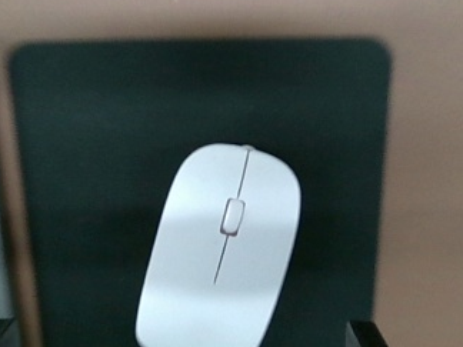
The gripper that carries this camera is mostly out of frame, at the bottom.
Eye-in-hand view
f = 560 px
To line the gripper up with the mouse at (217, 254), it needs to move 1.0 centimetres to the right.
